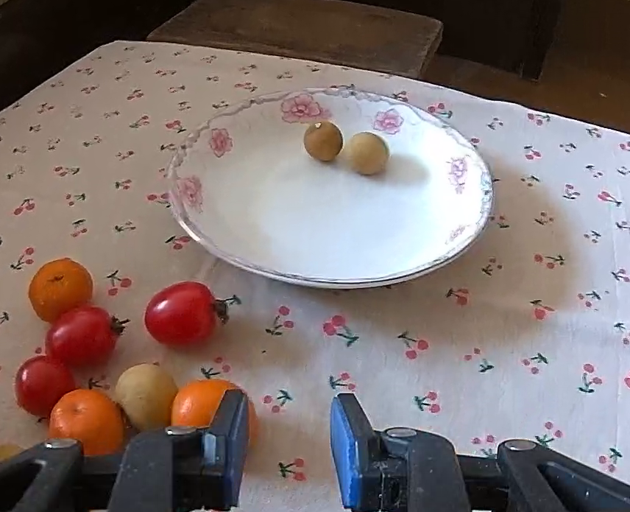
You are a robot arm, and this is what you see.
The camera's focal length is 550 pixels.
- Could you check which is nearer to the camera, pixel x=73, y=15 or pixel x=29, y=207?
- Pixel x=29, y=207.
- Could you check which is nearer to the camera, pixel x=82, y=34 or pixel x=27, y=464?
- Pixel x=27, y=464.
- Could you check which is nearer to the camera, pixel x=600, y=96 or pixel x=255, y=450?
- Pixel x=255, y=450.
- Range to pixel x=181, y=360?
- 10.1 inches.
- How far are pixel x=181, y=360 and pixel x=73, y=15 from each other?
- 17.9 inches.
- Work out how far pixel x=29, y=207 is from pixel x=82, y=34.
- 12.4 inches.
- How far do you reckon pixel x=600, y=96 is from pixel x=27, y=464?
- 44.7 inches.
